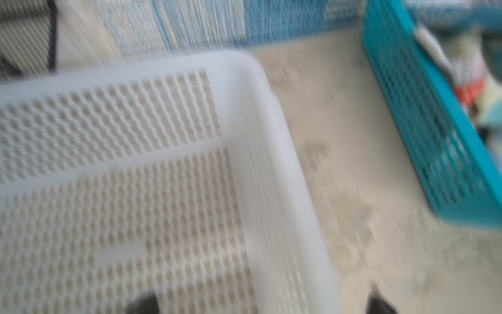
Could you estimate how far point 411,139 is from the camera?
254 millimetres
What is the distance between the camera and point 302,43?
356 millimetres
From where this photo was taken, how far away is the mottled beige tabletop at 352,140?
282 millimetres
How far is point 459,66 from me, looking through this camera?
167 millimetres
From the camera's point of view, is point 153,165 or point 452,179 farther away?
Point 153,165
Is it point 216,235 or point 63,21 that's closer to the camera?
Point 216,235
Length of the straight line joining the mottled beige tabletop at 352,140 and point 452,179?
110 millimetres
